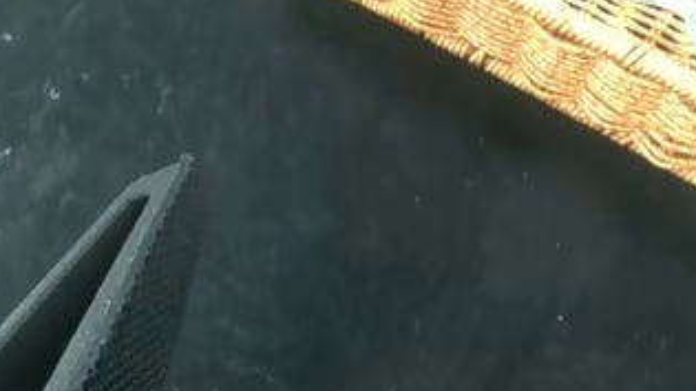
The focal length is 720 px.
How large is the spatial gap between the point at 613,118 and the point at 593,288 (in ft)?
0.216

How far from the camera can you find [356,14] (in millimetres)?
321

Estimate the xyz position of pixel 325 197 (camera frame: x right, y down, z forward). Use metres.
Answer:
(-0.008, 0.001, 0.298)

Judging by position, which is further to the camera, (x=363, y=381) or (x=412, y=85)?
(x=412, y=85)

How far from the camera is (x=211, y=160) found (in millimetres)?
312

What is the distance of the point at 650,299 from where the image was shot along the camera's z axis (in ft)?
0.864

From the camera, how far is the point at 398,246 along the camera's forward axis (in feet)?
0.940

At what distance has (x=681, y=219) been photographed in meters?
0.270

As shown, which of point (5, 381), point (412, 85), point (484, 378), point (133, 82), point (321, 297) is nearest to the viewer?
point (5, 381)

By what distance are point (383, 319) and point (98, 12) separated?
0.195 metres

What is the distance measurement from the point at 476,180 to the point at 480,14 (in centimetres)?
6.5

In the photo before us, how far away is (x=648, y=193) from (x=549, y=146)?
43 mm

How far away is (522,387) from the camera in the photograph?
26.2 centimetres

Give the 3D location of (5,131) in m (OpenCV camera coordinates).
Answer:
(-0.151, -0.028, 0.332)

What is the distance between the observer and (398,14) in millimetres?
309

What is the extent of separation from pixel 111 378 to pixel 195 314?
20.6cm

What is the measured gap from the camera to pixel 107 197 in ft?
1.031

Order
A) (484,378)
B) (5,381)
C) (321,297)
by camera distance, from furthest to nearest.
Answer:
(321,297) → (484,378) → (5,381)

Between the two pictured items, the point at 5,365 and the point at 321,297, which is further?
the point at 321,297

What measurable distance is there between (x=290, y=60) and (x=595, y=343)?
0.571 ft

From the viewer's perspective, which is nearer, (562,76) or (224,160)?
(562,76)

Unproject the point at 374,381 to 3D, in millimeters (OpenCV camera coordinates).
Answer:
(10, 71, 272)

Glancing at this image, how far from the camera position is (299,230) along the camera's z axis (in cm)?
29.6
